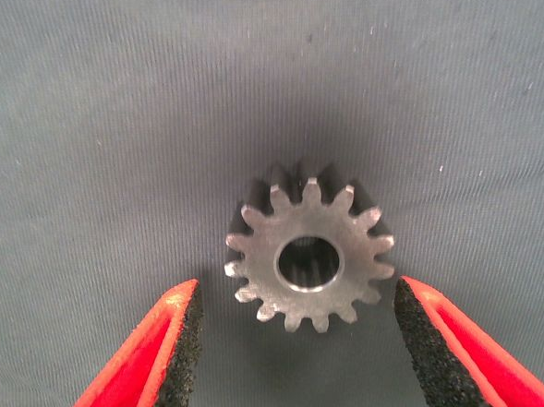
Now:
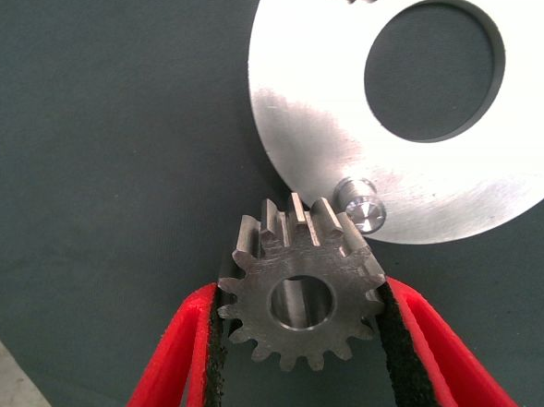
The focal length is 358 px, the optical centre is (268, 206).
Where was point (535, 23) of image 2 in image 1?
out of view
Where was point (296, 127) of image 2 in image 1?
out of view
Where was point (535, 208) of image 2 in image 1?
out of view
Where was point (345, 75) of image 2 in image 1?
out of view
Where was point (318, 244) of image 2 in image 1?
moved
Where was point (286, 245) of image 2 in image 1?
moved
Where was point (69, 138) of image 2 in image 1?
out of view
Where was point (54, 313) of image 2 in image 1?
out of view
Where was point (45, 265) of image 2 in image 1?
out of view
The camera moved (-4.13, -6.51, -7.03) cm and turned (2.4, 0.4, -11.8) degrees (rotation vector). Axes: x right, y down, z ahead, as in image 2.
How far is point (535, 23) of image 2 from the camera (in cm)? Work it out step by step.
Match in image 1: out of view, so can't triangulate
Estimated depth ≈ 12.1 cm
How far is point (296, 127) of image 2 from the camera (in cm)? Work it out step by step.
Match in image 1: out of view, so can't triangulate
Estimated depth ≈ 13.9 cm
